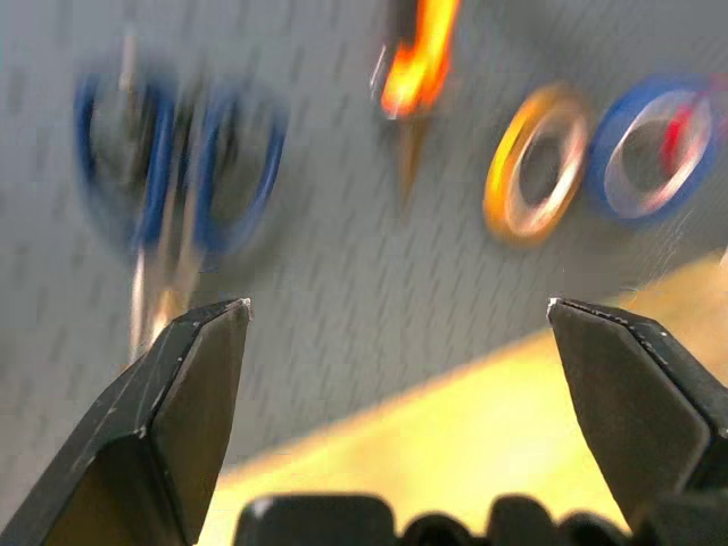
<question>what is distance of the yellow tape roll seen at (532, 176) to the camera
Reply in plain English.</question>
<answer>The camera depth at the yellow tape roll seen at (532, 176) is 346 mm.</answer>
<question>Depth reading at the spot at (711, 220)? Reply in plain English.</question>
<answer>Measured from the camera, the spot at (711, 220) is 547 mm away.</answer>
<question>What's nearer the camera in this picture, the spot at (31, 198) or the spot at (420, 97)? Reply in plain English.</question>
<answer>From the camera's viewpoint, the closer of the spot at (31, 198) and the spot at (420, 97) is the spot at (31, 198).</answer>
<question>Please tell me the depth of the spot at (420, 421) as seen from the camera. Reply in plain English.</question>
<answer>The estimated depth of the spot at (420, 421) from the camera is 369 mm.</answer>
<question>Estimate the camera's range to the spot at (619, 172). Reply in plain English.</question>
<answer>Relative to the camera, the spot at (619, 172) sits at a depth of 397 mm.</answer>
